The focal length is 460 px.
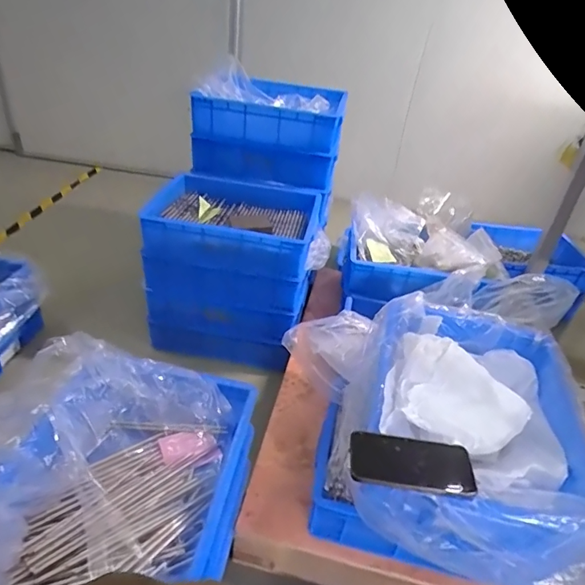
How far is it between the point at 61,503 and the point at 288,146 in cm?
91.8

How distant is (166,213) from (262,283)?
0.987 feet

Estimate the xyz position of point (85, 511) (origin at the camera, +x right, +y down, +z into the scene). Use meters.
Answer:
(-0.300, 0.319, 0.664)

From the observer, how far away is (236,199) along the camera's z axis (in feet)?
3.999

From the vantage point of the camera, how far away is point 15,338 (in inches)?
44.89

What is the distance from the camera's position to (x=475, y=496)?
0.582m

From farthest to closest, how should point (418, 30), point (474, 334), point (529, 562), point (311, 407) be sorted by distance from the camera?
point (418, 30) > point (311, 407) > point (474, 334) > point (529, 562)

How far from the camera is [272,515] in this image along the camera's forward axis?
0.821 meters

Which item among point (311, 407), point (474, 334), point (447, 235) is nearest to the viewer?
point (474, 334)

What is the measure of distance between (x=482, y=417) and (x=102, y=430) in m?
0.588

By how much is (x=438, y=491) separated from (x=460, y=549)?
83 mm

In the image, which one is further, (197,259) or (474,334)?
(197,259)

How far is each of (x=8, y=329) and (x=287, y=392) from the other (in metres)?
0.692

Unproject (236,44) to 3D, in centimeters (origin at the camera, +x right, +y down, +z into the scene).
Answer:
(-21.2, -94.5, 174.2)

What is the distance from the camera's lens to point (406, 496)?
61.1 centimetres

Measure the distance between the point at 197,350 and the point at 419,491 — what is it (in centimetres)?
78.6

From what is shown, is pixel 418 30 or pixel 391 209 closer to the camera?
pixel 391 209

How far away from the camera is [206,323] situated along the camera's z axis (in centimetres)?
118.8

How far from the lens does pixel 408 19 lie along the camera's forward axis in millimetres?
1675

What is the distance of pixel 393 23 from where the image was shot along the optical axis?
1.705m

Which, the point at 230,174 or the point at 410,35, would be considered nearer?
the point at 230,174

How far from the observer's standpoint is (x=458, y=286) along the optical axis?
3.604ft

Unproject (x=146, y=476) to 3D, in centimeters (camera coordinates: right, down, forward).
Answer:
(-22.8, 28.7, 71.4)
